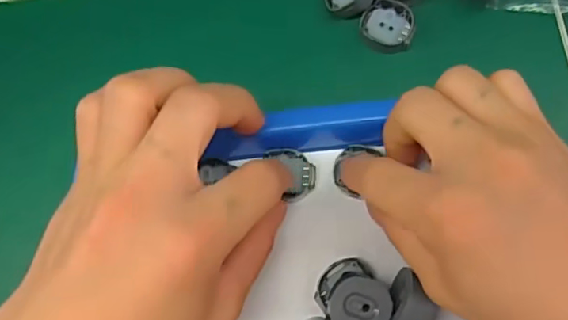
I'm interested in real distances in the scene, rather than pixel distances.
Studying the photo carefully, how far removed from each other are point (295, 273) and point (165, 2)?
0.167 meters

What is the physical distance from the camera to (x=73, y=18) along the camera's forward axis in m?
0.308

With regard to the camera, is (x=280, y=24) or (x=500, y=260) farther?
(x=280, y=24)

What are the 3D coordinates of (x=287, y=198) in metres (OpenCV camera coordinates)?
(0.002, 0.018, 0.254)

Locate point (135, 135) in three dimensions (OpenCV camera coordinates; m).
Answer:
(-0.053, -0.009, 0.196)

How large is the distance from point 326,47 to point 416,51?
0.048 metres

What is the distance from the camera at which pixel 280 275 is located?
10.32 inches

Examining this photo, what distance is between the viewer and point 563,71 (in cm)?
26.1

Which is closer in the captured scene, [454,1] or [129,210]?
[129,210]

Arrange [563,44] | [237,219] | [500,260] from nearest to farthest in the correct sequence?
1. [500,260]
2. [237,219]
3. [563,44]

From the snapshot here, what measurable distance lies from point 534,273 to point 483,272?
0.054 feet

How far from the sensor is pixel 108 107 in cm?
19.7

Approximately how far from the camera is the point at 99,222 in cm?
18.9

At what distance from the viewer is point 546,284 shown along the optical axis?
168mm

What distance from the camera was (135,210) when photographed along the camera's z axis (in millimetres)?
183

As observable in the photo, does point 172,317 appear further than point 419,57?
No

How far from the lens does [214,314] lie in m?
0.206

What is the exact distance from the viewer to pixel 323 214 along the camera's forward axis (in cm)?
26.3

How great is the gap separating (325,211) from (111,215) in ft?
0.363

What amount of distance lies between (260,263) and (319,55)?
0.115 m

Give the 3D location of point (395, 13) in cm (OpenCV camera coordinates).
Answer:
(5.9, -7.8, 27.0)

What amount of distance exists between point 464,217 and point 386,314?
0.254 ft

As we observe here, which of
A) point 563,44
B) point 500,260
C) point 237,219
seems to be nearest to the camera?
point 500,260
